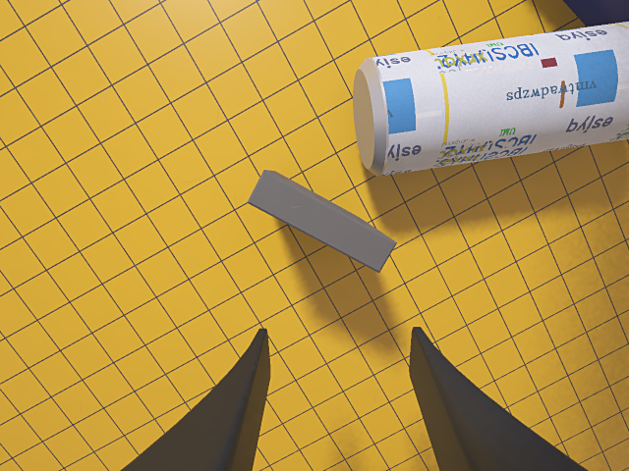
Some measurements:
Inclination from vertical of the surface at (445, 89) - 80 degrees
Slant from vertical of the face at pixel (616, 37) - 52 degrees
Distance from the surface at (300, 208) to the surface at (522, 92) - 104 mm
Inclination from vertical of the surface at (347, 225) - 89 degrees
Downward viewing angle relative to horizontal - 80 degrees
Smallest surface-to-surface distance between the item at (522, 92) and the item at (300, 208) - 22 mm
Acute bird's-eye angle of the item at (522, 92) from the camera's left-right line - 8 degrees
